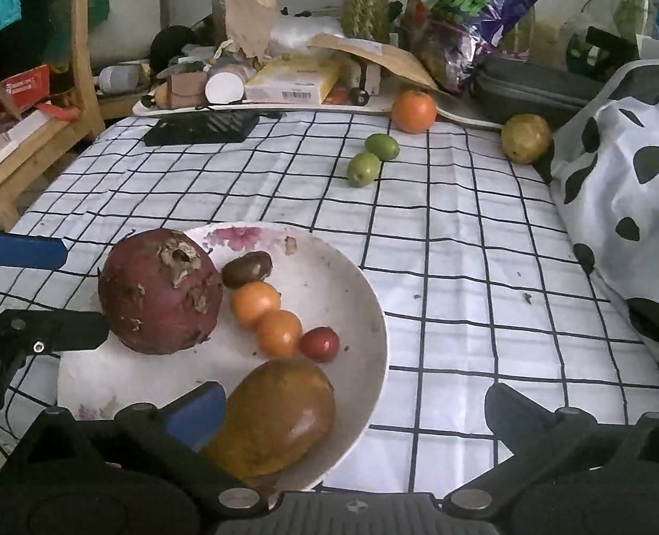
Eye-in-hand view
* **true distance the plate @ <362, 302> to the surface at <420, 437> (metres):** 0.085
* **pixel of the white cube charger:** not visible
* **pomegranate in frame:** Y
